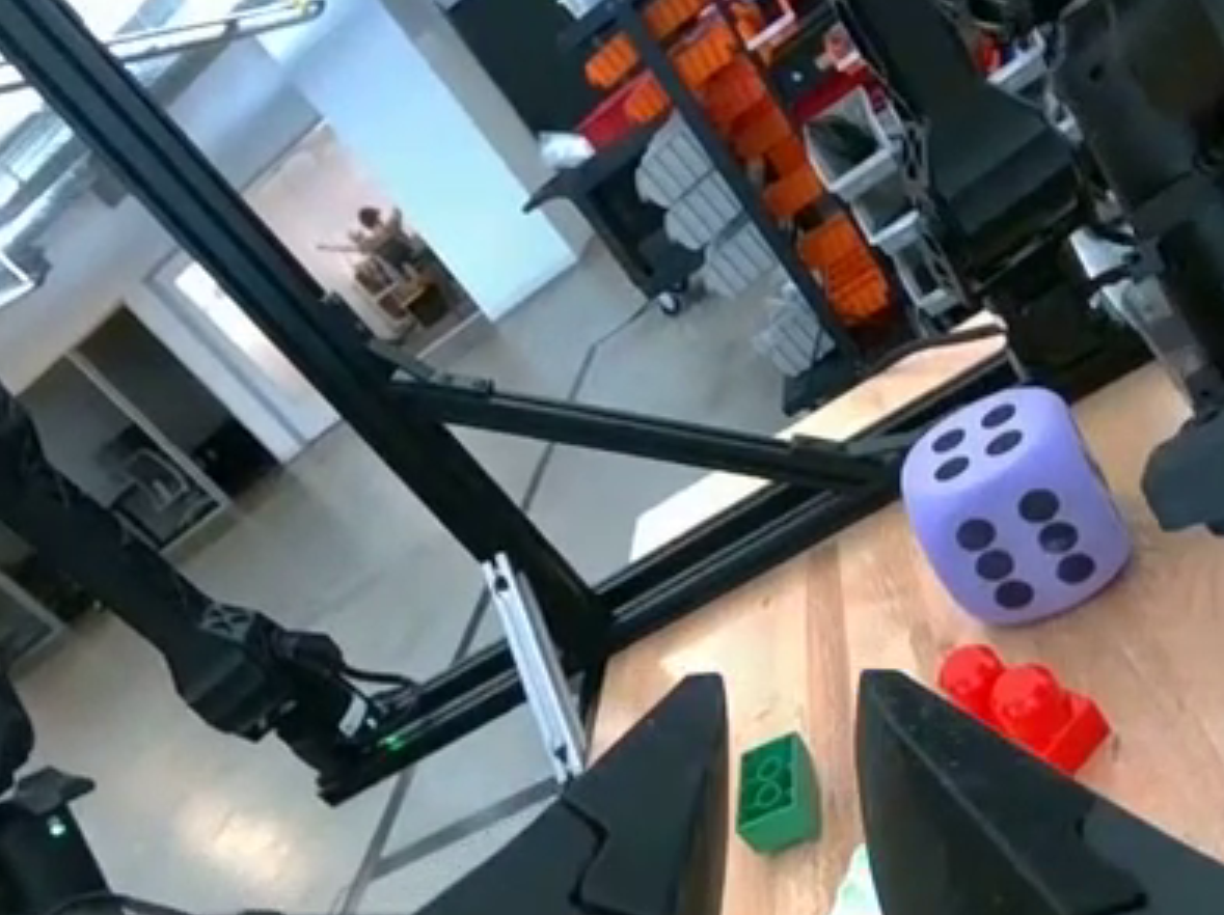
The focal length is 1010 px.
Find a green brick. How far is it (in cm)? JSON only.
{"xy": [780, 816], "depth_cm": 44.1}
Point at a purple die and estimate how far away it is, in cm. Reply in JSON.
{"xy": [1013, 515], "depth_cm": 42.8}
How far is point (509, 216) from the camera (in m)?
5.368
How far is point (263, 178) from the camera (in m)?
5.300
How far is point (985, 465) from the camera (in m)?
0.434
